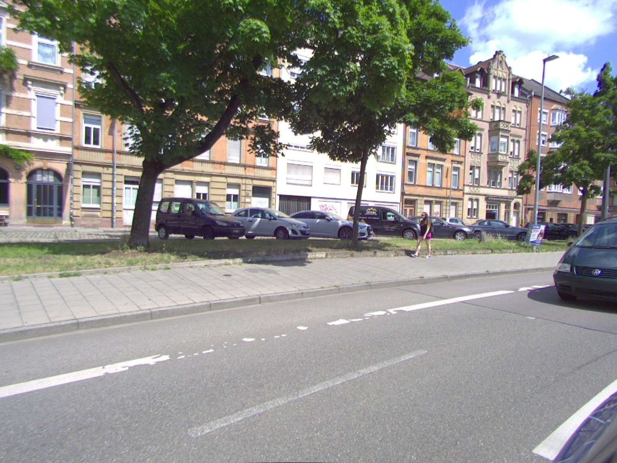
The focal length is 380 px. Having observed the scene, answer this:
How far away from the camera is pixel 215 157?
27306mm

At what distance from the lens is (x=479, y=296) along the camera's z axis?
826 cm

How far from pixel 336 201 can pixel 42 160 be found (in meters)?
21.5

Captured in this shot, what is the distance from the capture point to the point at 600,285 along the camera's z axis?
7343 millimetres

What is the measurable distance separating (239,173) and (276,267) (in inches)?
770

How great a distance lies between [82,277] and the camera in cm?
737

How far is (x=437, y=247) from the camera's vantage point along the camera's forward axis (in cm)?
1523

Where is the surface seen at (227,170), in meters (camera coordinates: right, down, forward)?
(-5.95, -4.27, 27.77)

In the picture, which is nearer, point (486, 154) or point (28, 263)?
point (28, 263)

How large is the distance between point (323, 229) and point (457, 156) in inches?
1137

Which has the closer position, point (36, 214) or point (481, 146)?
point (36, 214)

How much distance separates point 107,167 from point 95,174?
2.81ft

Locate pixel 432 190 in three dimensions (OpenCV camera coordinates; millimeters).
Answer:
(12694, -4045, 39734)

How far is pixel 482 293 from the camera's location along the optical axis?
8.69 meters

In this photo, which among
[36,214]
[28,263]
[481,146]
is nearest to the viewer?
[28,263]

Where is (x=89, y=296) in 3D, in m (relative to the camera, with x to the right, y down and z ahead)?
(-3.63, 1.03, 6.20)

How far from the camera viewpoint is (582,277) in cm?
749

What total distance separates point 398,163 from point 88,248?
103 ft

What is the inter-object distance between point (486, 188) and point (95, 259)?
43.6 m

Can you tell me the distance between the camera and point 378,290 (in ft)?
28.3

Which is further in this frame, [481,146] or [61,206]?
[481,146]

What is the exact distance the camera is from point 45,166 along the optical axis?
71.7 ft

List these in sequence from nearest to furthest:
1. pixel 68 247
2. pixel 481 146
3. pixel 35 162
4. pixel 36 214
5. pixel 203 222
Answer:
pixel 68 247
pixel 203 222
pixel 35 162
pixel 36 214
pixel 481 146
